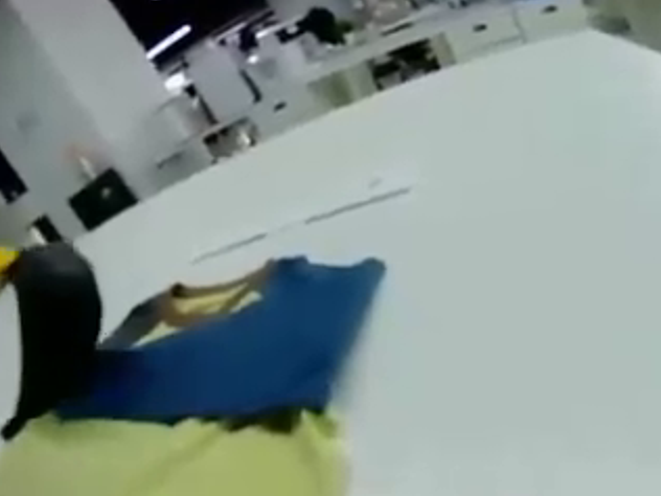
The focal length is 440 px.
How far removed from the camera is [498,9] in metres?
1.820

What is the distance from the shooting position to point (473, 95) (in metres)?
0.657

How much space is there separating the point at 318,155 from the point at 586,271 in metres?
0.531

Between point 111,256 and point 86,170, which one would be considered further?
point 86,170

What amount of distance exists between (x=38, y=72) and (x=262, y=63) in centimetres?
149.9

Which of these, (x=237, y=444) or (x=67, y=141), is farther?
(x=67, y=141)

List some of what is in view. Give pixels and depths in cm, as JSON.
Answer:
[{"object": "white pillar", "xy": [61, 80], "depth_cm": 228.8}, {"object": "white table", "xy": [584, 227], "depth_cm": 27.1}]

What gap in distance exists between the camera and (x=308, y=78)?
2228 millimetres

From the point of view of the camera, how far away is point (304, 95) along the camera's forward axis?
2.249 meters

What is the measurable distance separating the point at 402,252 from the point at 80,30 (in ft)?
10.260

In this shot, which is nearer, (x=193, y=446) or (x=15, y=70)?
(x=193, y=446)

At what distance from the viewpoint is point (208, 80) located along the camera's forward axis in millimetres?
2369

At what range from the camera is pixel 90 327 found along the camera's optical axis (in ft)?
1.128

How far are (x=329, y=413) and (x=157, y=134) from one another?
2.856 metres

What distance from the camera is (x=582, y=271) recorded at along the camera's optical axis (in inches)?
9.33

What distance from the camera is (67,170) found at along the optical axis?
8.552 feet

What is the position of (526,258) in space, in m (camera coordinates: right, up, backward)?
(0.131, -0.004, -0.272)

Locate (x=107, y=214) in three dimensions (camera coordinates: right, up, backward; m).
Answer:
(-1.347, 0.232, -2.445)
